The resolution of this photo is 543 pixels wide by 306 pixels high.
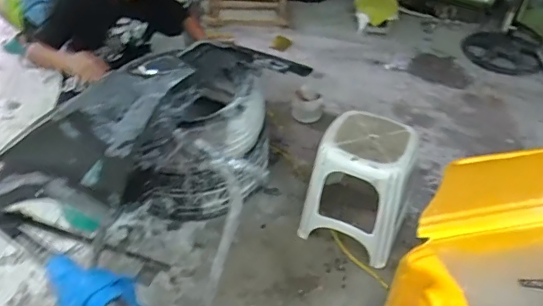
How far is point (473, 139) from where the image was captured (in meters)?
2.59

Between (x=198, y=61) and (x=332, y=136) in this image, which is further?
(x=198, y=61)

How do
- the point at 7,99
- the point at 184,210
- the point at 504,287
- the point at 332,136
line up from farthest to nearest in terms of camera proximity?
the point at 7,99 > the point at 184,210 > the point at 332,136 > the point at 504,287

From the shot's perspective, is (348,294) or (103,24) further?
(103,24)

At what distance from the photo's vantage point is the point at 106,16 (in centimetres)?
197.9

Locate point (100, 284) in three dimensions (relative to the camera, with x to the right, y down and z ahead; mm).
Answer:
(-298, 229, 828)

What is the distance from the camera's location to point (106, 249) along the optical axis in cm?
146.0

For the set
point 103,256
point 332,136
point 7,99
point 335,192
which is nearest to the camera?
point 103,256

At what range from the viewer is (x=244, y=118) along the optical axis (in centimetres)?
177.0

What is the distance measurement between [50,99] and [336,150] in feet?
5.69

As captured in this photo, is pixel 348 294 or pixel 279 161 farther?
pixel 279 161

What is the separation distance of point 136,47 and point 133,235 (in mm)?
850

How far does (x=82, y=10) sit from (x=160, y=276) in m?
1.10

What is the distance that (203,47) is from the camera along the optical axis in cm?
186.5

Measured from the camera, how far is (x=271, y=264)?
72.81 inches

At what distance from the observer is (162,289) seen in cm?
169.7

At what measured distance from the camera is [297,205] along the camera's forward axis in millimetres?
2012

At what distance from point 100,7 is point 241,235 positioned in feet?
3.59

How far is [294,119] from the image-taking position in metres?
2.53

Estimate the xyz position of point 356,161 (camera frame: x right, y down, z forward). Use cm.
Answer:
(28.6, 3.0, 159.2)

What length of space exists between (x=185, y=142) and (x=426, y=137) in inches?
67.30

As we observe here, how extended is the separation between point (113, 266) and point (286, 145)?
1.04 meters

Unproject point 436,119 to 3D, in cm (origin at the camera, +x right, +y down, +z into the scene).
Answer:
(89.8, -18.3, 258.4)
